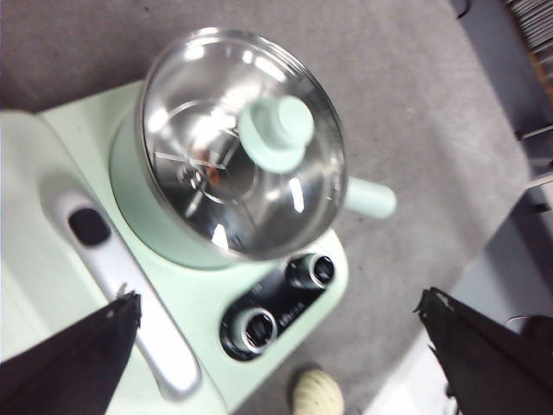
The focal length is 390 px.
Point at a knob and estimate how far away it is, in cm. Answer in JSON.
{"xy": [309, 271], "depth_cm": 35.3}
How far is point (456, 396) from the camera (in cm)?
10.4
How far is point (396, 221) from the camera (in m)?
0.54
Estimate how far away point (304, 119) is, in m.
0.23
